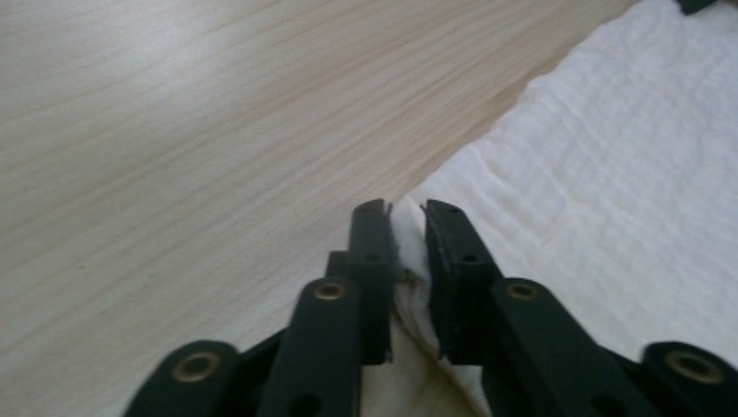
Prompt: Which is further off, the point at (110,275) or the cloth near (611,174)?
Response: the cloth near (611,174)

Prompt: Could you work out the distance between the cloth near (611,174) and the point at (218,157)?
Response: approx. 129 millimeters

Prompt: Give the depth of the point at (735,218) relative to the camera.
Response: approx. 138 millimeters

